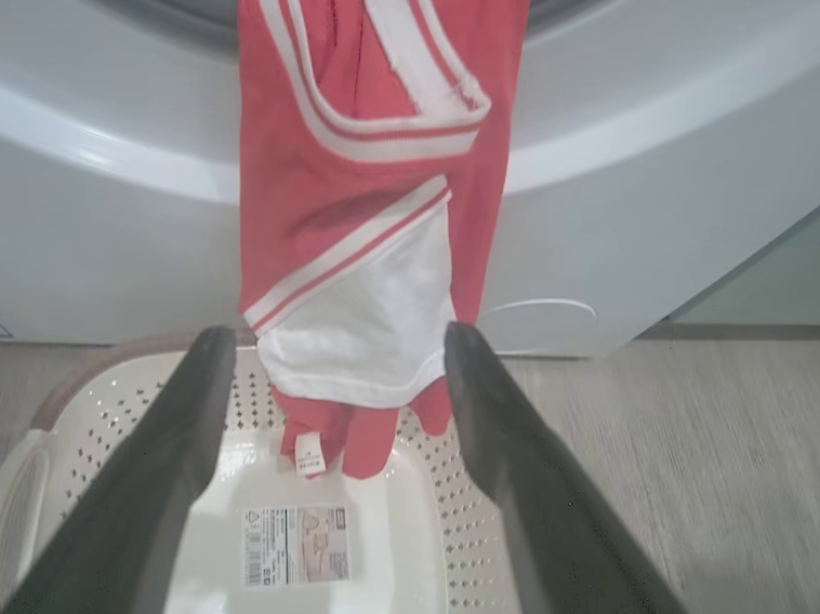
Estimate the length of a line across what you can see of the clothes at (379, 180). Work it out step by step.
Actual size: about 12.6 cm
Endpoints: (240, 164), (502, 196)
Size in the image = sqrt((502 - 240)^2 + (196 - 164)^2) = 264 px
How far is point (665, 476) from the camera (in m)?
0.515
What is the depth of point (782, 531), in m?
0.501
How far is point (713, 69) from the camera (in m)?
0.236
